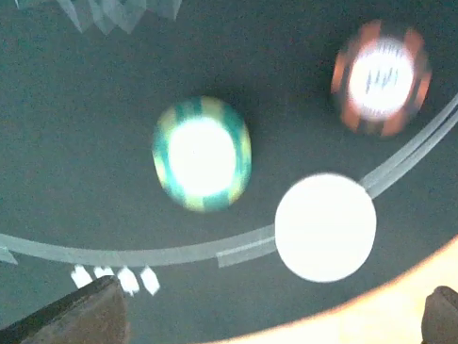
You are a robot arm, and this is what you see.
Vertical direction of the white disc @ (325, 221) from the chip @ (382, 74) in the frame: down
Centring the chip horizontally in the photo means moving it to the left.
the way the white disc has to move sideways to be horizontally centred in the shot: left.
